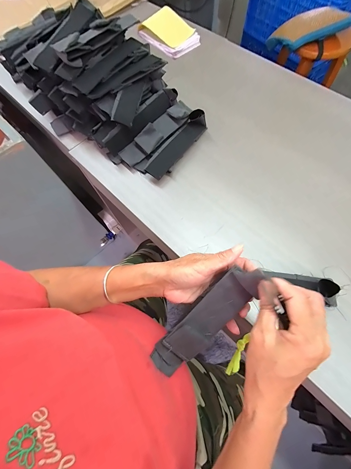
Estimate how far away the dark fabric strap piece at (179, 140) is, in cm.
47.4
